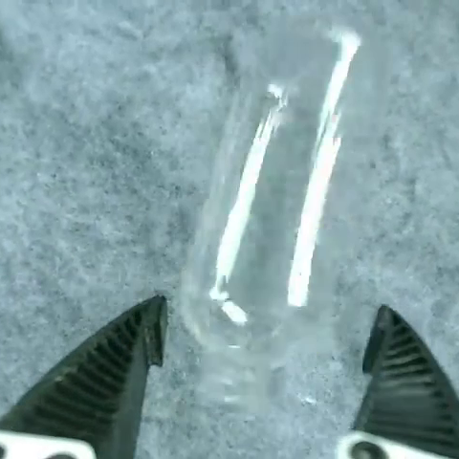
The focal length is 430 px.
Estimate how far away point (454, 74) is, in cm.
16.8
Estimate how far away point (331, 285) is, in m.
0.15
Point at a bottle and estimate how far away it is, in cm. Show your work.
Position in the image: (256, 281)
Edges: (237, 404), (312, 20)
Size in pixels = sqrt((312 - 237)**2 + (404 - 20)**2) = 391 px
True size ~ 14.1 cm
Depth = focal length * true size / size in pixels = 430 * 14.1 / 391 = 15.5 cm
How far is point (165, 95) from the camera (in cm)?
15.2
